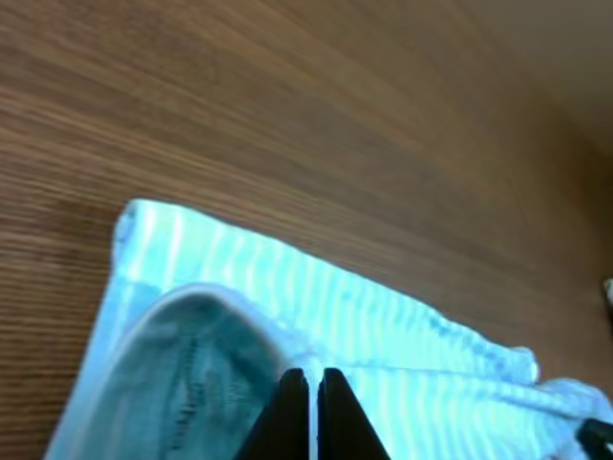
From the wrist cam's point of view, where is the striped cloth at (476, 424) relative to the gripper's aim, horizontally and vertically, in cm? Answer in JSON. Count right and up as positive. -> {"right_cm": 7.2, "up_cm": -10.9}
